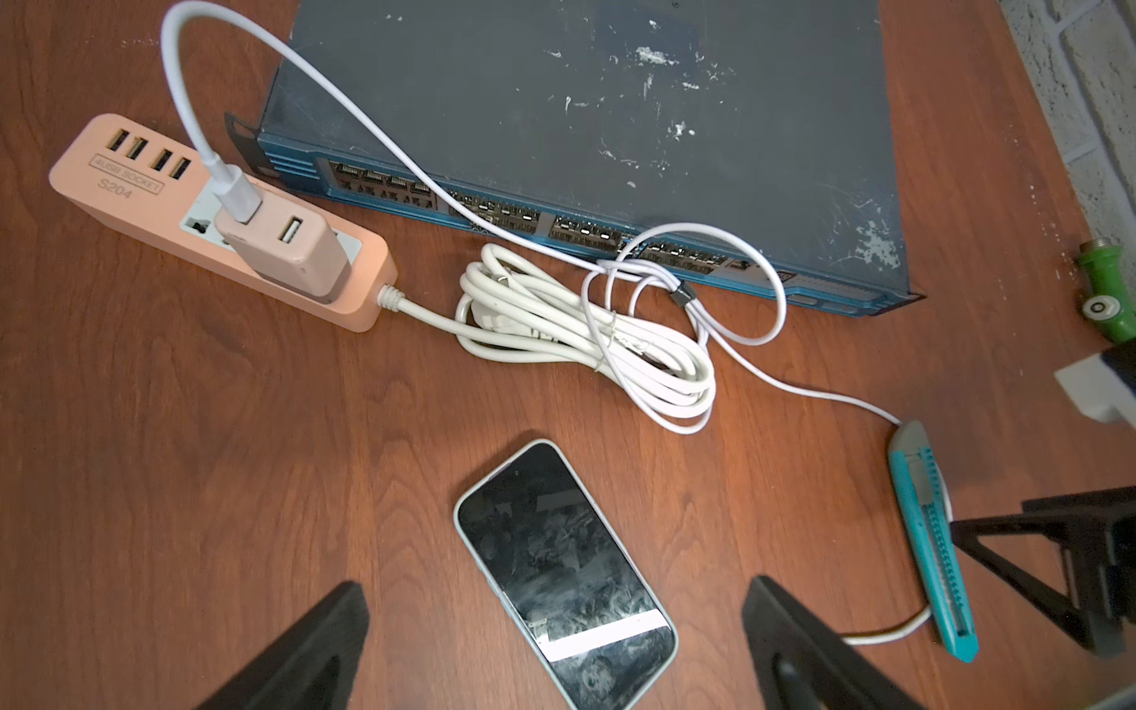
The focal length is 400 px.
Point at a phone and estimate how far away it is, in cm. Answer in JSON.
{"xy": [581, 604], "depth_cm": 23.4}
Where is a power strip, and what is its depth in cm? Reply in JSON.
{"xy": [128, 173], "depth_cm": 20.4}
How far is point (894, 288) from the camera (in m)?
0.287
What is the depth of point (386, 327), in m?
0.247
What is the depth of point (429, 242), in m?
0.263
